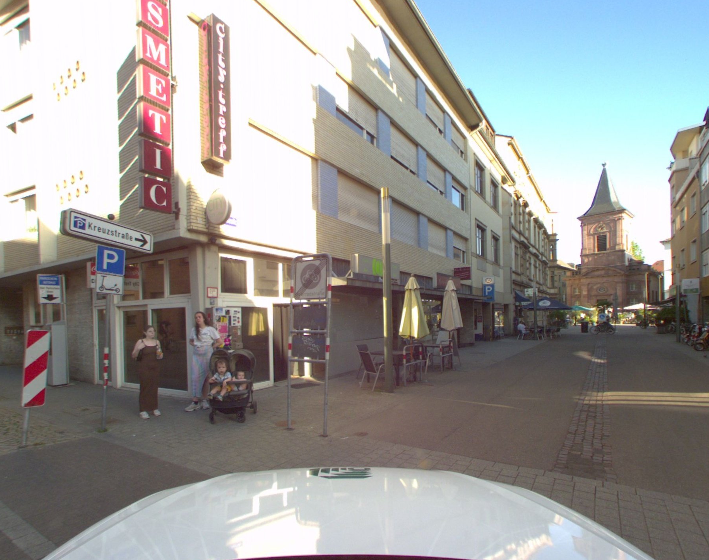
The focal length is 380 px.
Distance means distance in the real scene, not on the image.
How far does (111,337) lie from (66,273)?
3026 millimetres

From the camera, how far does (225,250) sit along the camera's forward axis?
26.5 ft

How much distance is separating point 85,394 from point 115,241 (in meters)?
4.37

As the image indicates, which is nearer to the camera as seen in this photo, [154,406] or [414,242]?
[154,406]

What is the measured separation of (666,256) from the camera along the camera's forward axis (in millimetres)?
65844

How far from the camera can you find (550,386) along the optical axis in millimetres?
8873

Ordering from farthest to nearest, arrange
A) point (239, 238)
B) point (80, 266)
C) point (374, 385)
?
point (80, 266) → point (374, 385) → point (239, 238)

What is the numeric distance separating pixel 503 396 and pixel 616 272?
276 feet

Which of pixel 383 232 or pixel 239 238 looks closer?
pixel 239 238

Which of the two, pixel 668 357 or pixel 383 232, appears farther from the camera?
pixel 668 357

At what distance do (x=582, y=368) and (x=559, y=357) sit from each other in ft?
11.6

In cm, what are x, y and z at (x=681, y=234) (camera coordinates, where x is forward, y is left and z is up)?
(3460, -2758, 361)

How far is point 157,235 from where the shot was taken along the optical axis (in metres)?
6.74

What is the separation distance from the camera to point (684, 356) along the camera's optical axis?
15.3 metres

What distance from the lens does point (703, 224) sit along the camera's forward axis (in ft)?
87.0

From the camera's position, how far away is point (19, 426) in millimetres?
5716

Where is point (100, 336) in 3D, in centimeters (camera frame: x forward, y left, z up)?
(955, 665, -145)

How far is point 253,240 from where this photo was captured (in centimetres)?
817

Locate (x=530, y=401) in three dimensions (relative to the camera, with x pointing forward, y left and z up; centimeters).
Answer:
(724, -332, -229)

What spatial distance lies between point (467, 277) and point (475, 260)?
472cm

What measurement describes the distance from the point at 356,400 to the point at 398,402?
0.82 m

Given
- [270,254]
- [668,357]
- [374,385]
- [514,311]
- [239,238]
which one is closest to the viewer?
[239,238]

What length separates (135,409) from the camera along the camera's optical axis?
666cm
